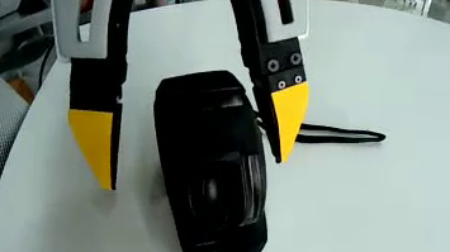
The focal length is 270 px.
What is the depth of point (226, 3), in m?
0.47
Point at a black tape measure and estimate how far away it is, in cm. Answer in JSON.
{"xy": [209, 166], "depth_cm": 10.2}
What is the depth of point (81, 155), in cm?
20.7
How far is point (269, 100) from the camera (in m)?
0.12
